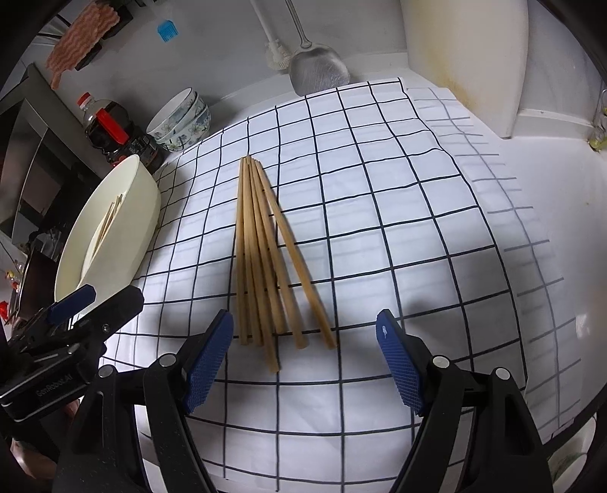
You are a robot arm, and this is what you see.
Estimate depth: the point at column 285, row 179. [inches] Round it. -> 10 in
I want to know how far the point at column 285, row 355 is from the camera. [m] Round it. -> 0.16 m
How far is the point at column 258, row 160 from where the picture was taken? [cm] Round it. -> 27 cm
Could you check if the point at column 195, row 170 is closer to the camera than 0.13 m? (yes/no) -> no
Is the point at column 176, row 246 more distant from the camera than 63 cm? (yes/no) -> no
